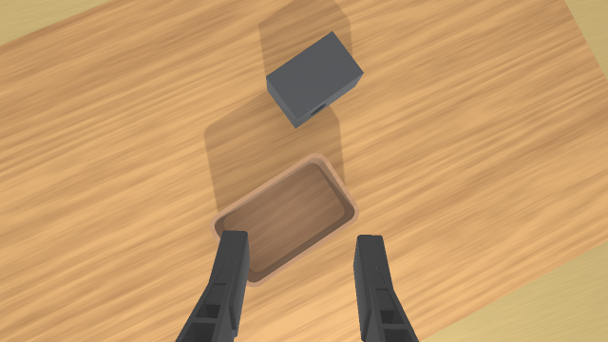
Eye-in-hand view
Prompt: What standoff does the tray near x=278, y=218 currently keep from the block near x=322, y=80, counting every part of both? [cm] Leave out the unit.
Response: 3

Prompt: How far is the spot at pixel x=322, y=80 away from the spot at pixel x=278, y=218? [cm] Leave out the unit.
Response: 12

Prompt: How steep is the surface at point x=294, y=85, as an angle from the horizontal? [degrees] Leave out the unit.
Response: 0

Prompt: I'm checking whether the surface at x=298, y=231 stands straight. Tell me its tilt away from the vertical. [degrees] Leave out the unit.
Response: 90

